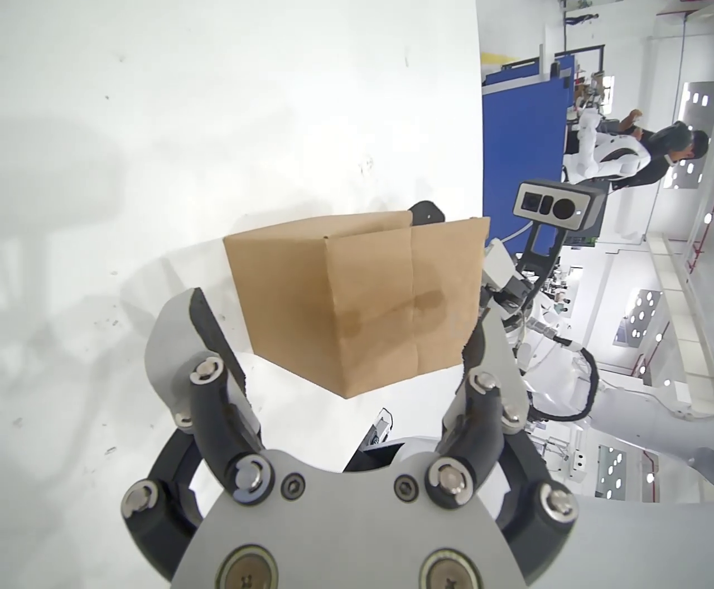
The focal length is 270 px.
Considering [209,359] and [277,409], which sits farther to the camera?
[277,409]

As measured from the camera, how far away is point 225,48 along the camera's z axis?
0.445 feet

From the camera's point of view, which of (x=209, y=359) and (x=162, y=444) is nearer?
(x=209, y=359)

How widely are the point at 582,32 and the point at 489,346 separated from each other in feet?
25.825

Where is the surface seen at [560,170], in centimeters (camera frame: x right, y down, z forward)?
(73.2, -45.3, 87.3)

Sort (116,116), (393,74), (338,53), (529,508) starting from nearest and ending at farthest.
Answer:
(529,508)
(116,116)
(338,53)
(393,74)

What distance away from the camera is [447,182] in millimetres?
404

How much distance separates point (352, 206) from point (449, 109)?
0.879 feet

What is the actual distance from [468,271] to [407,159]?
223mm

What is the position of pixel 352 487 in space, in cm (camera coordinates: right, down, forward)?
(0.1, 4.2, 5.9)

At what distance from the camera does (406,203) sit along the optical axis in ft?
1.043

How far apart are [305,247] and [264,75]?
0.426 ft

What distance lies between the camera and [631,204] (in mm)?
5121

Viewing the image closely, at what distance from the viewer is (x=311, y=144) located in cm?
19.3

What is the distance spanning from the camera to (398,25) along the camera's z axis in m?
0.250

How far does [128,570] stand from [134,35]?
269 millimetres

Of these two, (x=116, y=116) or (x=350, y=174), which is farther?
(x=350, y=174)

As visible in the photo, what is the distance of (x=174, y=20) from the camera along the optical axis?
115 millimetres

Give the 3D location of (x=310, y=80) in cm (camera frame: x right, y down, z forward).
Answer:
(-2.6, -15.9, 18.4)

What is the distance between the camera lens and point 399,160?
29.1 cm

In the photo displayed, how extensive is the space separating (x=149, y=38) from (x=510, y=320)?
13.04 inches

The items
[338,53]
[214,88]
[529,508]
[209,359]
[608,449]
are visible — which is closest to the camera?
[529,508]

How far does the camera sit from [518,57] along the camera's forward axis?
3213mm
